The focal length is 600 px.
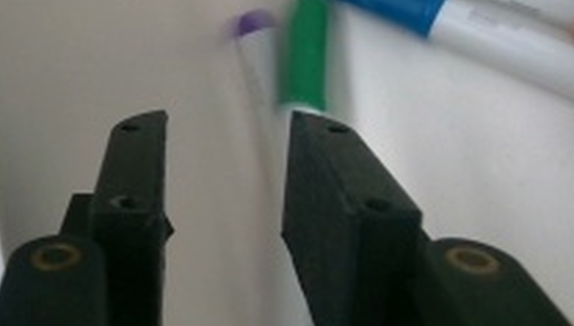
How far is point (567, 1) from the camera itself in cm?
19.4

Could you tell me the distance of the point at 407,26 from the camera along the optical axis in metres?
0.21

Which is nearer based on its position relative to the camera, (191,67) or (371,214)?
(371,214)

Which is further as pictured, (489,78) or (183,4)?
(489,78)

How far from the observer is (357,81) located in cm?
21.8

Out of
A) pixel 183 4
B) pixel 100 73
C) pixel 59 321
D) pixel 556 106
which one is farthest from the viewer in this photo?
pixel 556 106

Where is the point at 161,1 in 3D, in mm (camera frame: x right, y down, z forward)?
(-37, -48, 171)

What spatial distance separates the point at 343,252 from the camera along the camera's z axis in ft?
0.26

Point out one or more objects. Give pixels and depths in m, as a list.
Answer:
- purple-tipped marker [252, 26]: 0.214 m

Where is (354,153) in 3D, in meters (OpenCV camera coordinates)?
(0.009, -0.002, 0.093)

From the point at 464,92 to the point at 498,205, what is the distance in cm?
3.8

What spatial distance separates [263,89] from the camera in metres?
0.21

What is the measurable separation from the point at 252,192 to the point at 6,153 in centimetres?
12.4

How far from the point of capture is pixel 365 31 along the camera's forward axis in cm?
21.8

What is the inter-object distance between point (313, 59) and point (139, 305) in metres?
0.15

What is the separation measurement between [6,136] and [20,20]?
28mm

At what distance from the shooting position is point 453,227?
0.21m

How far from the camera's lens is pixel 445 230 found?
8.35 inches
